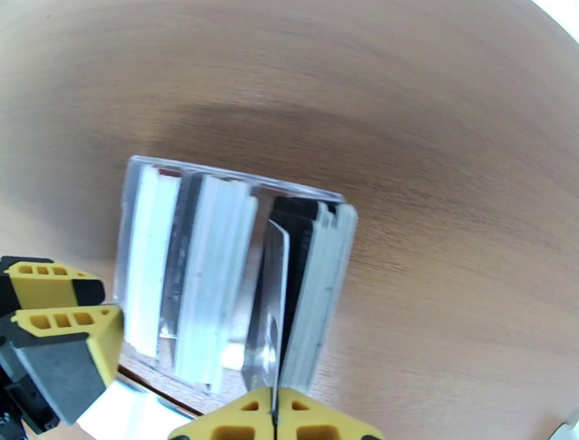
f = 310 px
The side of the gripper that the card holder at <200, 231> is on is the left.
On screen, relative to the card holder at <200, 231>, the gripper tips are lower.
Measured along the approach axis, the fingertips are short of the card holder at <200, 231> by 4.7 cm.
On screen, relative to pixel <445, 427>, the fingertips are higher.
